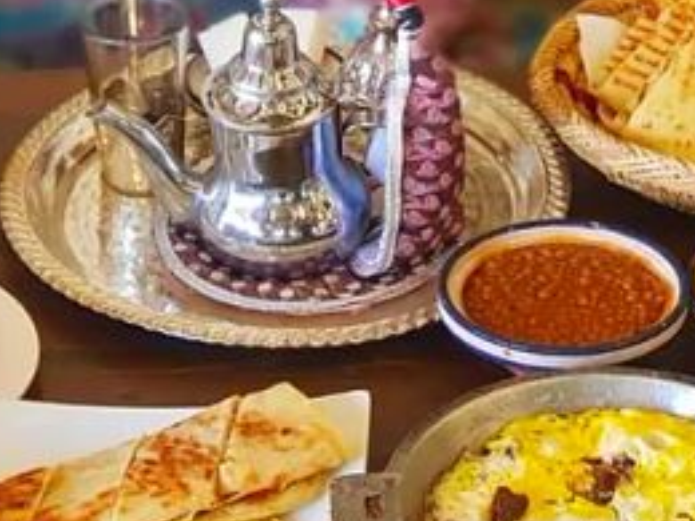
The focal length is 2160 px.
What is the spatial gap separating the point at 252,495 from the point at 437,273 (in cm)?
31

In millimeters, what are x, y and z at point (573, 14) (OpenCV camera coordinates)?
(200, -218, 1916)

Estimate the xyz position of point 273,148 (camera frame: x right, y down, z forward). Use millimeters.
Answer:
(-56, -86, 1652)

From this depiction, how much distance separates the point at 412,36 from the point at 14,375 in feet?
1.28

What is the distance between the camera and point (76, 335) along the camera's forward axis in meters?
1.66

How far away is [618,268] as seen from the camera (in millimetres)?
1627

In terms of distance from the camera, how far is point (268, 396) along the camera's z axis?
1478 millimetres

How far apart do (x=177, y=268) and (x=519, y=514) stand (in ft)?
1.49

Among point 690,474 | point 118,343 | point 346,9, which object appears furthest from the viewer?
point 346,9

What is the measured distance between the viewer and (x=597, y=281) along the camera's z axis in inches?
63.5

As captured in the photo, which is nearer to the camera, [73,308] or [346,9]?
[73,308]

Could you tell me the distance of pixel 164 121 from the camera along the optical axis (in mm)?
1834

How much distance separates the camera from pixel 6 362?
1.60 m

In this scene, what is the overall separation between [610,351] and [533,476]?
0.51ft

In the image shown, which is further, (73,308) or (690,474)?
(73,308)

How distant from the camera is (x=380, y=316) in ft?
5.42

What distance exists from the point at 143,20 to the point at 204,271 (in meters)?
0.27

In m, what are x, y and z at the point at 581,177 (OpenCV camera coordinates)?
(0.20, -0.07, 1.84)

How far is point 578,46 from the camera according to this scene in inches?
74.6

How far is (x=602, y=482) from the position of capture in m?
1.38

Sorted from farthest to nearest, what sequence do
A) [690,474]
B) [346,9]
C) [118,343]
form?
[346,9]
[118,343]
[690,474]

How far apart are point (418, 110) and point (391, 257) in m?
0.12

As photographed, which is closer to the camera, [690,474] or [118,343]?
[690,474]
